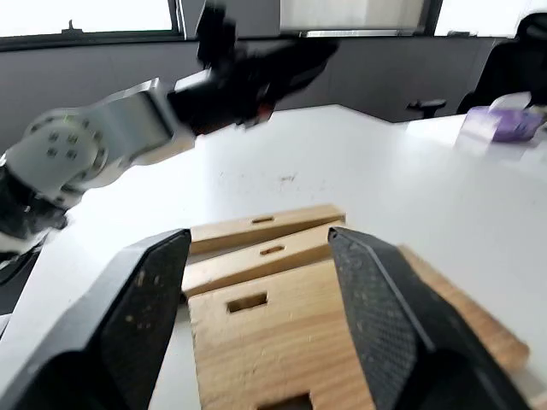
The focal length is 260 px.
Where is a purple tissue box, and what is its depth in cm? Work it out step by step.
Position in the image: (500, 125)
Edge pixels: (501, 141), (504, 109)
Size in the image = √((504 - 501)² + (141 - 109)²) = 32 px
True size ≈ 7.0 cm
Distance from the camera = focal length · true size / size in the image = 260 · 7.0 / 32 = 56.9 cm
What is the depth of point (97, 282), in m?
0.065
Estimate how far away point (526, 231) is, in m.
0.334
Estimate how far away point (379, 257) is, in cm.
7.1
